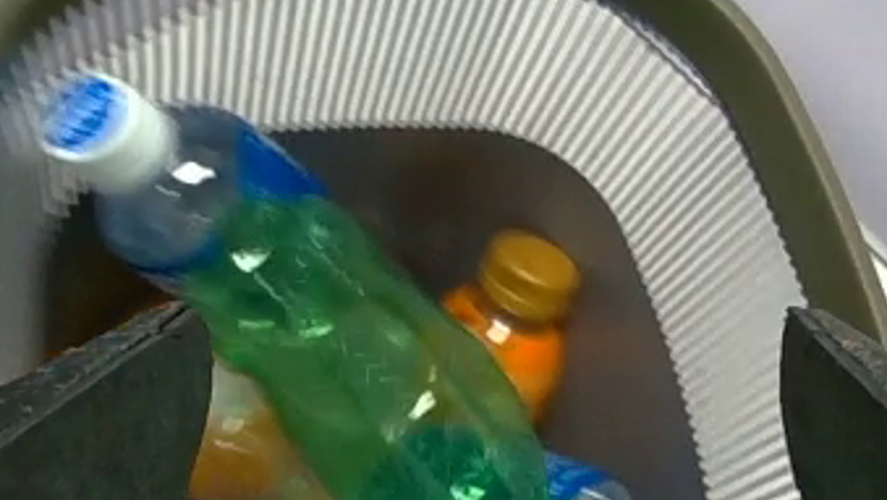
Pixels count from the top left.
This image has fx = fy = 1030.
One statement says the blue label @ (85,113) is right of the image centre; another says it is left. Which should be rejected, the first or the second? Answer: The first
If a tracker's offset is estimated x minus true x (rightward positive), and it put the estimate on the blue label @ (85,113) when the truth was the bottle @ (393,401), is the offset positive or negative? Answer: Negative
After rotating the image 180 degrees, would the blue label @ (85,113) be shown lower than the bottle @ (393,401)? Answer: Yes
